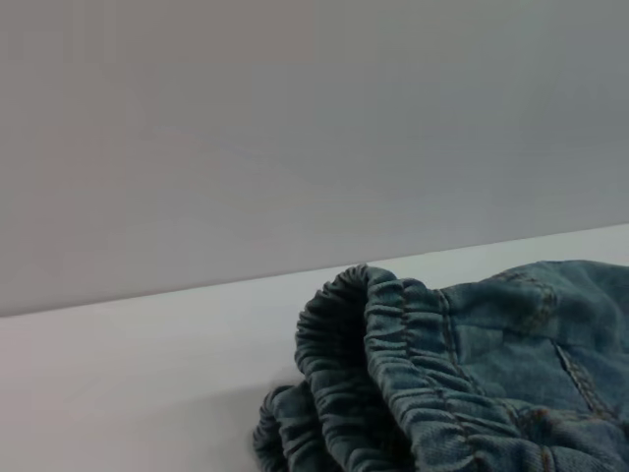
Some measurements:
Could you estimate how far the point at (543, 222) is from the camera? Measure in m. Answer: Roughly 0.464 m.
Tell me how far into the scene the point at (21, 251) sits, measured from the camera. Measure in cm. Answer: Depth: 30.8 cm.
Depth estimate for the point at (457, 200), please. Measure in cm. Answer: It's roughly 41.4 cm from the lens.
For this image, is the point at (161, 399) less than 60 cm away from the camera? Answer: Yes.
